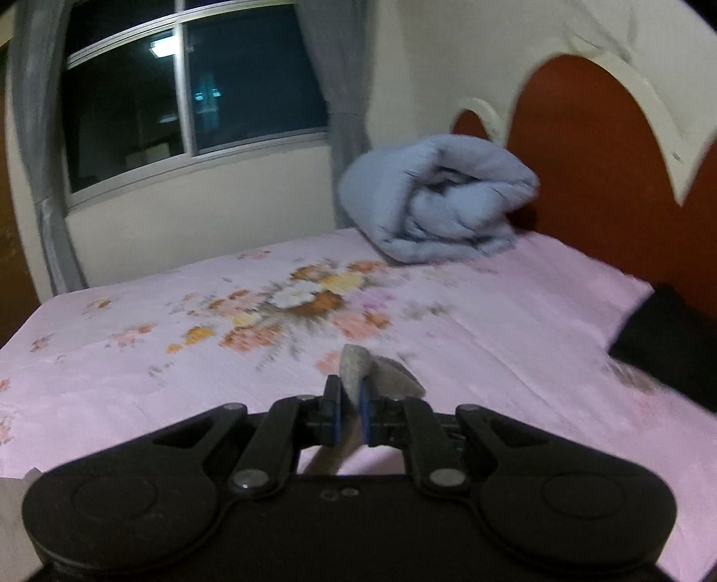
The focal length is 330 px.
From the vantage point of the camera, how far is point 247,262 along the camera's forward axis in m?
1.103

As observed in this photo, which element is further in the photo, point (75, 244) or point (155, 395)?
point (75, 244)

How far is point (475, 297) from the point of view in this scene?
642 mm

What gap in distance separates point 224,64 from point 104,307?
4.523 ft

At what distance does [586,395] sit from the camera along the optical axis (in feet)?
1.156

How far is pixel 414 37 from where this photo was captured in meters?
1.281

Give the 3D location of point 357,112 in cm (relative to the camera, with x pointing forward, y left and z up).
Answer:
(146.9, -1.9, 97.3)

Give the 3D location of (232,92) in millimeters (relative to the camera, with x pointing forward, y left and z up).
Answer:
(1413, 645, 1132)

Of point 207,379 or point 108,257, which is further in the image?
point 108,257

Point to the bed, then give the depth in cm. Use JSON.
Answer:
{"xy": [493, 331], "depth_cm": 52.5}

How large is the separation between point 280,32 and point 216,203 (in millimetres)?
1038

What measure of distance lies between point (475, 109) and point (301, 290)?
0.904m

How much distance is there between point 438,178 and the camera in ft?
2.495

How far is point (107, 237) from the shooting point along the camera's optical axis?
57.57 inches

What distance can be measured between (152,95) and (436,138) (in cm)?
161.7

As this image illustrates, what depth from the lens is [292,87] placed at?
1.474 m

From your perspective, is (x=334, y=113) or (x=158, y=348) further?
(x=334, y=113)

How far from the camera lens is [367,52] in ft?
4.566
